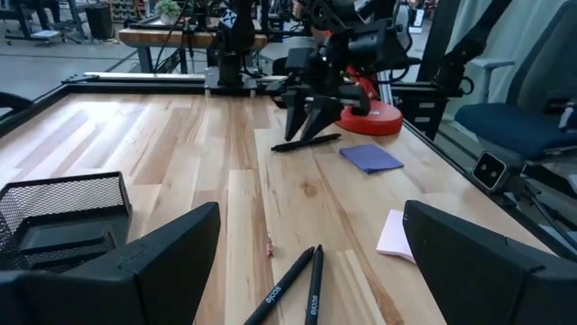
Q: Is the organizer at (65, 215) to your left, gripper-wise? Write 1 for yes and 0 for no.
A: 1
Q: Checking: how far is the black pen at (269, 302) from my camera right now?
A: 250 mm
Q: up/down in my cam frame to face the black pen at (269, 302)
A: down
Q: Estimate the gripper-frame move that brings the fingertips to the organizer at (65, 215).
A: 262 mm to the left, 107 mm down, 186 mm forward
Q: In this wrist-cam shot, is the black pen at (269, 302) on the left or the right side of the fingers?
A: left
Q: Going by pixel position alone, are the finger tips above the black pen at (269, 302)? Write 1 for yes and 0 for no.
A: 1
